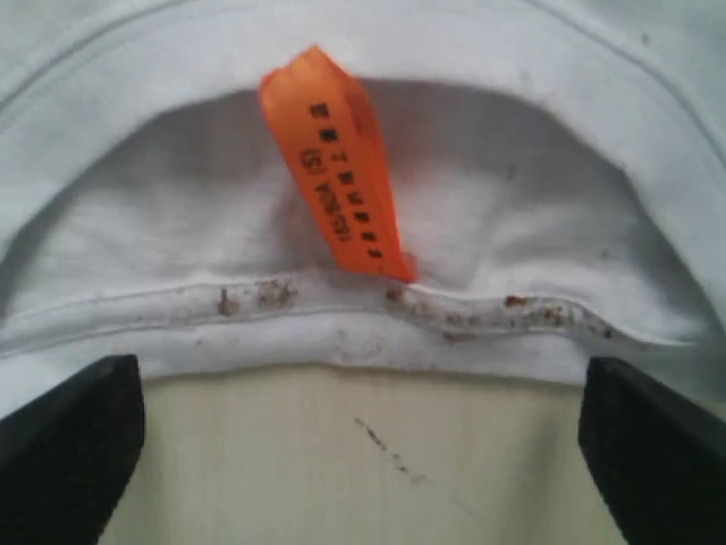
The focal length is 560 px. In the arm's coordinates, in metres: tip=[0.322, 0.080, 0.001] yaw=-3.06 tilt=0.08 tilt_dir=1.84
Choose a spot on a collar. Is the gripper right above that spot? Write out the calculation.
Collar: pixel (340, 317)
Where the gripper would land: (367, 354)
Offset right in the picture ≈ -0.006 m
Offset up in the picture ≈ 0.012 m
Picture right, in the arm's axes = (cos(yaw), sin(yaw)) = (cos(-3.06), sin(-3.06)) = (-0.997, -0.082)
Picture up, in the arm's axes = (-sin(yaw), cos(yaw)) = (0.082, -0.997)
Move = offset right * picture right + offset up * picture up = -0.006 * (-0.997, -0.082) + 0.012 * (0.082, -0.997) = (0.007, -0.011) m
Goal = tip + move = (0.322, 0.080) + (0.007, -0.011) = (0.329, 0.069) m
Distance to move = sqrt(0.007^2 + (-0.011)^2) = 0.013 m
Lined up (within 0.02 m)? 0.013 < 0.02, so yes
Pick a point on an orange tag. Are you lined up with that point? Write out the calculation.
Orange tag: pixel (340, 170)
Where the gripper would land: (367, 354)
Offset right in the picture ≈ -0.005 m
Offset up in the picture ≈ 0.050 m
Picture right, in the arm's axes = (cos(yaw), sin(yaw)) = (cos(-3.06), sin(-3.06)) = (-0.997, -0.082)
Picture up, in the arm's axes = (-sin(yaw), cos(yaw)) = (0.082, -0.997)
Move = offset right * picture right + offset up * picture up = -0.005 * (-0.997, -0.082) + 0.050 * (0.082, -0.997) = (0.009, -0.049) m
Goal = tip + move = (0.322, 0.080) + (0.009, -0.049) = (0.331, 0.031) m
Distance to move = sqrt(0.009^2 + (-0.049)^2) = 0.050 m
Lined up (within 0.02 m)? 0.050 >= 0.02, so no
